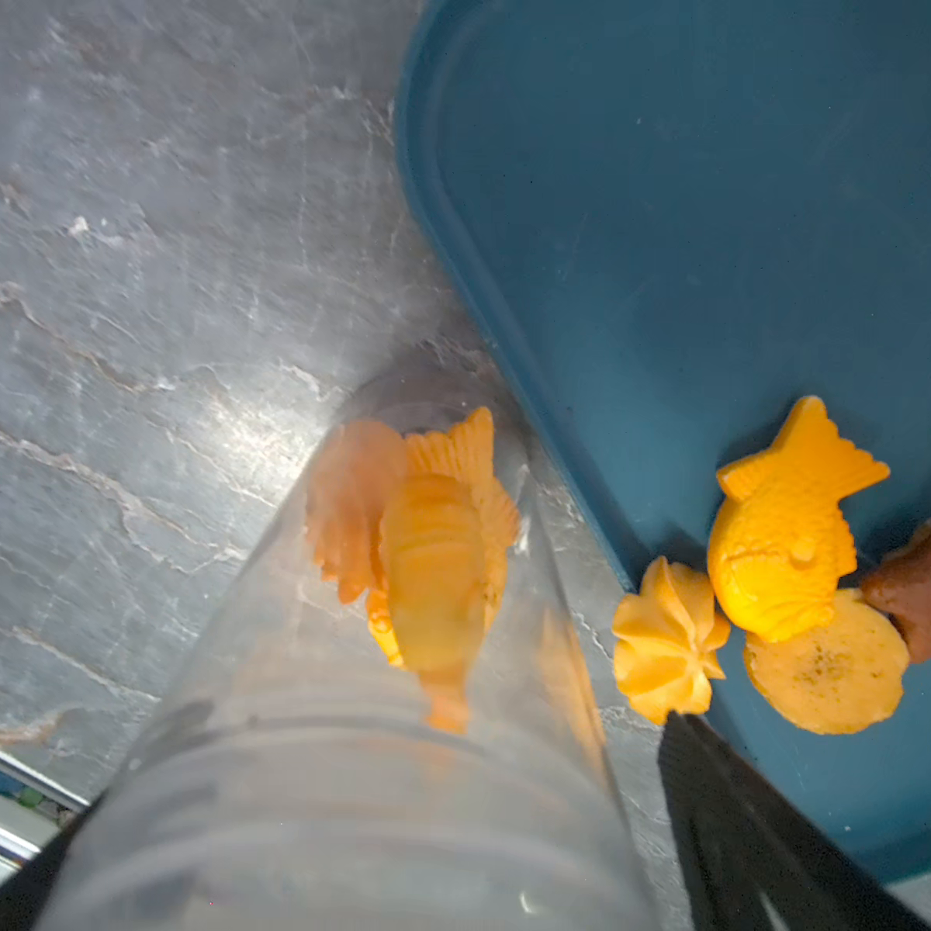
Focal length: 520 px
**Question:** Is the fish cookie seen at (782, 548) positioned to the left or right of the gripper in this frame?
**Answer:** Right.

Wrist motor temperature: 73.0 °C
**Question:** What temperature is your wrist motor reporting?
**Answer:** 73.0 °C

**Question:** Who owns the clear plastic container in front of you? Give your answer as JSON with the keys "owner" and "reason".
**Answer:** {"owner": null, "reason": "can't tell who owns it from a photo"}

**Question:** From this vantage point, how far off is the fish cookie seen at (782, 548)? A rough figure will do.
**Answer:** 14 cm.

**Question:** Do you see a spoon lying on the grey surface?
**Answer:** No, there isn't one.

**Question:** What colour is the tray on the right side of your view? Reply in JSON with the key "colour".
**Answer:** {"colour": "dark blue"}

